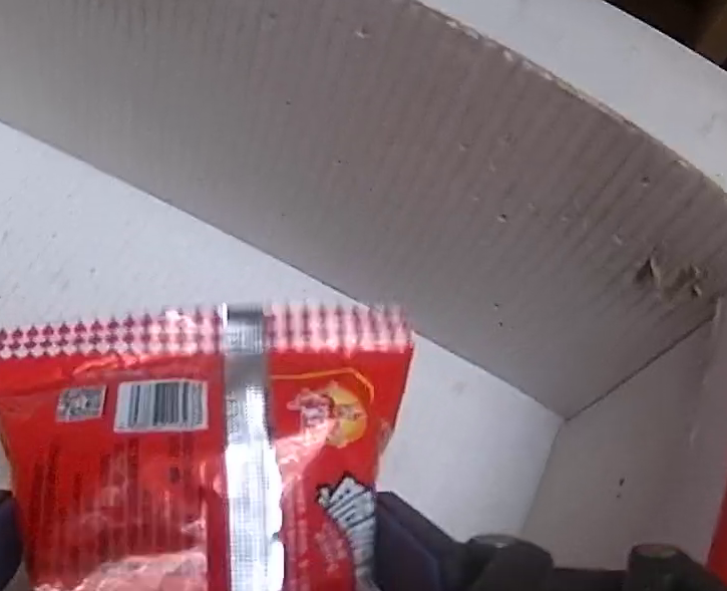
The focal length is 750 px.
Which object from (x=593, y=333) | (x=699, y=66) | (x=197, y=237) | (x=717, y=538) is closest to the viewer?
(x=717, y=538)

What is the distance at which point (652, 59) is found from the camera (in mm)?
343

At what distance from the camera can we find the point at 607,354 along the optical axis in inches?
7.84

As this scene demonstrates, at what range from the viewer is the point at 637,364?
0.194 m

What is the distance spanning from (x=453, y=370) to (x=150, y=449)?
121mm

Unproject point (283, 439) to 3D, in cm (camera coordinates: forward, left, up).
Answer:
(13.4, 1.4, -2.6)

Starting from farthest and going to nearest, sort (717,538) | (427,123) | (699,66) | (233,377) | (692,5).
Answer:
(692,5) → (699,66) → (427,123) → (233,377) → (717,538)

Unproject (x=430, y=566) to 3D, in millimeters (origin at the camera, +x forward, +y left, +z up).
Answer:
(108, -11, -40)

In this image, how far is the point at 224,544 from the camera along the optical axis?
122mm

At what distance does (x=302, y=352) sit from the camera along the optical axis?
0.476ft

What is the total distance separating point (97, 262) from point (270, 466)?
0.114 metres

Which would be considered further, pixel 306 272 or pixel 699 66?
pixel 699 66

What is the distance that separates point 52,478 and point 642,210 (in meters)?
0.135

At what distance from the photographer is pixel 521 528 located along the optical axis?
214 mm

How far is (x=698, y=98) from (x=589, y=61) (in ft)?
0.215

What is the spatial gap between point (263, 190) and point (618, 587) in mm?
150

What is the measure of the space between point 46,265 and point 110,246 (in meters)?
0.021

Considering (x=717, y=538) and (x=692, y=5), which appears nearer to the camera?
(x=717, y=538)

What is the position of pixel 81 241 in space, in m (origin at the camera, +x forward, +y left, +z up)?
(0.218, 0.086, 0.017)

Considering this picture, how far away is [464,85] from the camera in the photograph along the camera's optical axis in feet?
0.512

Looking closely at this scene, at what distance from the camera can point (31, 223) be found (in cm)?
21.6

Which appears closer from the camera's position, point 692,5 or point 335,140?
point 335,140

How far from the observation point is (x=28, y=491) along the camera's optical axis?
0.401ft
